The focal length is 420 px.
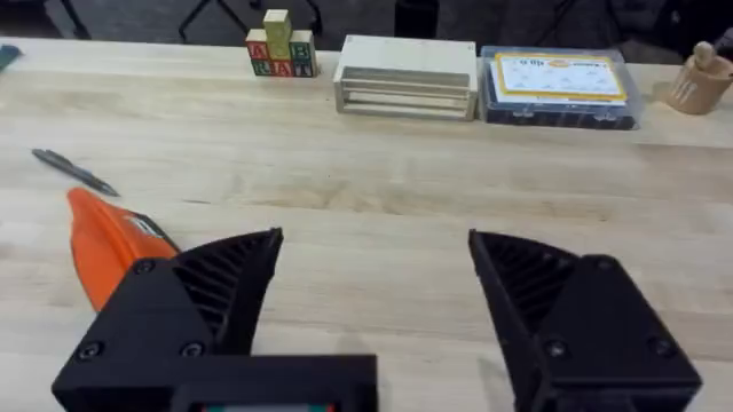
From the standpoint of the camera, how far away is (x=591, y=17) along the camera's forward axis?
228.9 centimetres

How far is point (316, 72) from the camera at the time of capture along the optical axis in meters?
0.626

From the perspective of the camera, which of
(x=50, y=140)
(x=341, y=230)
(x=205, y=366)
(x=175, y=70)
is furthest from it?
(x=175, y=70)

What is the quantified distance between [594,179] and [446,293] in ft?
0.792

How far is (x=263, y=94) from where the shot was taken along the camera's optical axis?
603mm

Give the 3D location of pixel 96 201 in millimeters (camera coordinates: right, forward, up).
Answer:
(-242, 369, -2)

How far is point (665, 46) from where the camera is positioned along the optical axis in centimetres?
196.3

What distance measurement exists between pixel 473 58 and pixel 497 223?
0.239 m

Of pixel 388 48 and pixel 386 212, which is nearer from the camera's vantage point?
pixel 386 212

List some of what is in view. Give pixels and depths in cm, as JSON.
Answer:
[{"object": "bag", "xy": [105, 246], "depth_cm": 35.9}, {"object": "pen", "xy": [73, 172], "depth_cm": 50.6}]

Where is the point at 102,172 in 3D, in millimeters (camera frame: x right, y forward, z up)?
(-329, 512, 34)

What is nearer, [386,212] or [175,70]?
[386,212]

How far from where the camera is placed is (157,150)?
53.5 centimetres

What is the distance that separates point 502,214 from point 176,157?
40.2 cm

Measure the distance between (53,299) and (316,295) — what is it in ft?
0.851

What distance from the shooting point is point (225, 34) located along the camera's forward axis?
2.261 meters

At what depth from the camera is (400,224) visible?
46.2 centimetres

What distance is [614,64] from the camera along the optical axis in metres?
0.579
